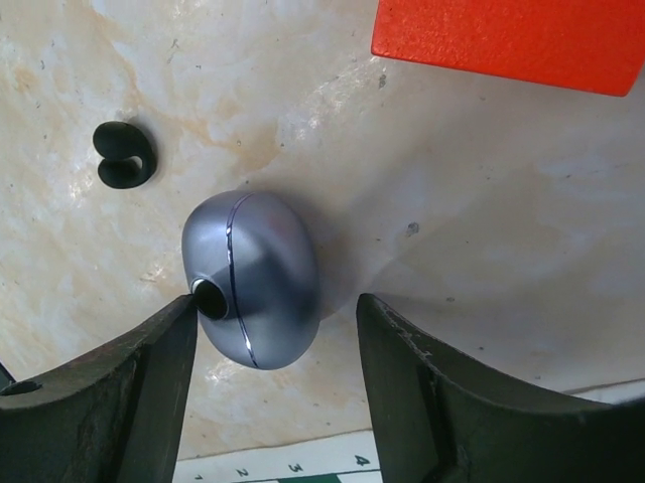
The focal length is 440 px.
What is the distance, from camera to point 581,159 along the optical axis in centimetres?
11.2

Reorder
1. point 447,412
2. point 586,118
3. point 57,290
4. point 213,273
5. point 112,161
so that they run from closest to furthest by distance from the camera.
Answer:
1. point 447,412
2. point 586,118
3. point 213,273
4. point 112,161
5. point 57,290

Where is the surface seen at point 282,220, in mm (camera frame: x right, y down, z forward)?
(-12, -6, 133)

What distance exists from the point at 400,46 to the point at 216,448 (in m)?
0.211

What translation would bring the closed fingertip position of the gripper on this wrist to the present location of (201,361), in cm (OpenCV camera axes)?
(-4.2, 3.5, 5.3)

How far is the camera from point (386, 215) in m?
0.137

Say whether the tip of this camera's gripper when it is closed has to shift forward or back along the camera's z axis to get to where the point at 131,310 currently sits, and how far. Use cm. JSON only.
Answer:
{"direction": "forward", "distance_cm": 5.8}

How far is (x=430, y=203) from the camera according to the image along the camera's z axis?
0.130m

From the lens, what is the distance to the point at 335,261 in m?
0.151

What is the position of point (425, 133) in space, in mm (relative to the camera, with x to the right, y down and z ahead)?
(28, -30, 123)

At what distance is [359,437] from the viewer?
178 mm

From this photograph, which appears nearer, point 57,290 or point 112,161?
point 112,161

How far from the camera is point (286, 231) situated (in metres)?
0.132

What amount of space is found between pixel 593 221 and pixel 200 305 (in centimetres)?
11.4

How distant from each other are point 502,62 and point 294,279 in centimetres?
7.7

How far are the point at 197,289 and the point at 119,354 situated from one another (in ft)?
0.166

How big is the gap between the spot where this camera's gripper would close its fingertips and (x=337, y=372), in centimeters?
4.3

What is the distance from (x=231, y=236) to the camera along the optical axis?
0.420 ft

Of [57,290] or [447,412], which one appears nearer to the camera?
[447,412]

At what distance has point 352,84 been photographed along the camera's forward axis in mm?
125

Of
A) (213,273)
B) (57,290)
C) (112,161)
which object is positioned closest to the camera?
(213,273)

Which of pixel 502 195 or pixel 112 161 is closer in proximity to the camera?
pixel 502 195

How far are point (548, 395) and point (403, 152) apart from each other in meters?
0.077

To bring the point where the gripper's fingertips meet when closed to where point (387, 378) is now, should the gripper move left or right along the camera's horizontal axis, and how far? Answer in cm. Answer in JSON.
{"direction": "right", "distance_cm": 3.1}

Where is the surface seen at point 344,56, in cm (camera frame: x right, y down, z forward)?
(0.6, -5.2, 12.3)

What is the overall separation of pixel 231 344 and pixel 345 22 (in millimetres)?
101

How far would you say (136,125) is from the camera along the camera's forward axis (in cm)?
16.0
